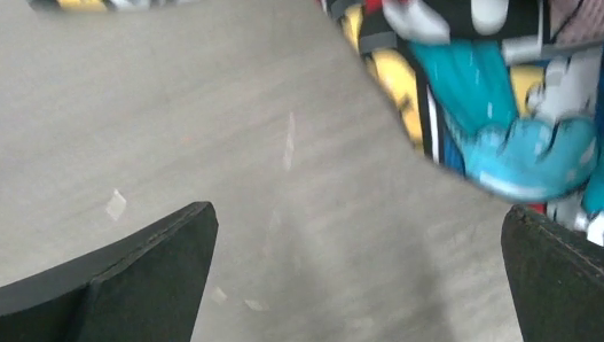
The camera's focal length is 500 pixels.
### The point at column 178, row 114 is how far from the camera? No need to be exact. Tell me briefly.
28 centimetres.

### How far does the camera sit from the point at column 267, row 306? No need to be exact. Answer in a sentence.
The point at column 267, row 306 sits about 23 centimetres away.

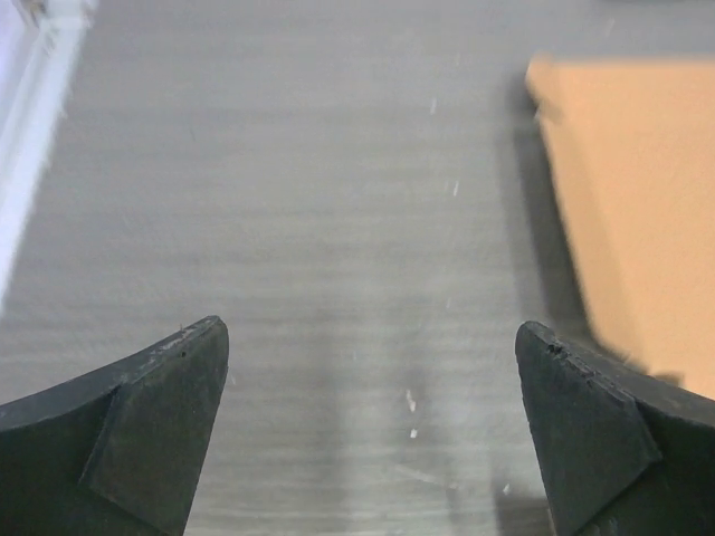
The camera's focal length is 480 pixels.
### The point at column 442, row 513 is how far from the camera? No need to be exact. Tell me briefly.
24 centimetres.

### How far does the camera sit from the point at column 544, row 505? No need to be exact. Answer in a sentence.
The point at column 544, row 505 sits about 24 centimetres away.

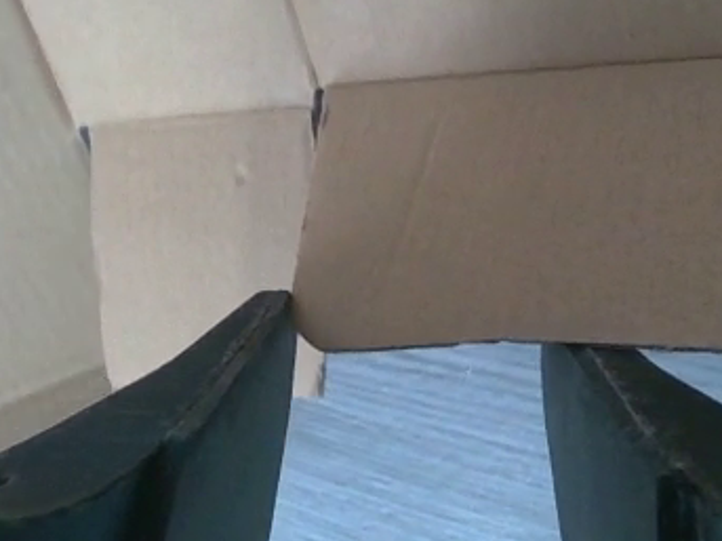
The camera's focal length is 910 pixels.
### The point at column 438, row 365 is how far from the camera? No need to be exact. Tell me briefly.
21 centimetres.

### How far does the camera sit from the point at column 512, row 201? No need to be exact. Answer in a sentence.
The point at column 512, row 201 sits about 14 centimetres away.

